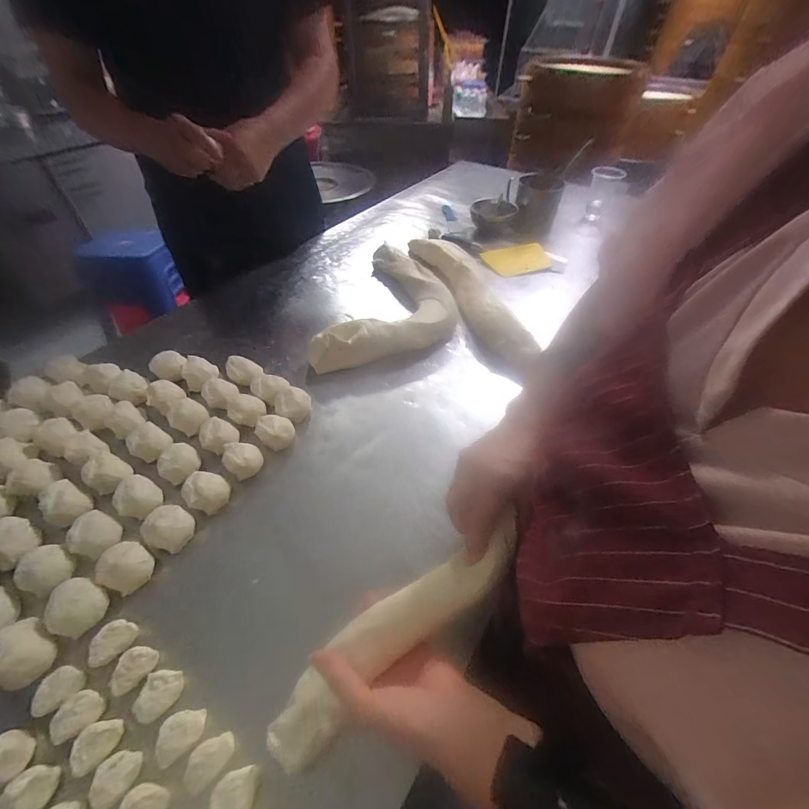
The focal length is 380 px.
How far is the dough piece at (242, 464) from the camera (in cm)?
51.0
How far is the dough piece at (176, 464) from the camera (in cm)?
51.0
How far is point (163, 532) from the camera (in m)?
0.424
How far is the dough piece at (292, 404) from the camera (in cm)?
57.1
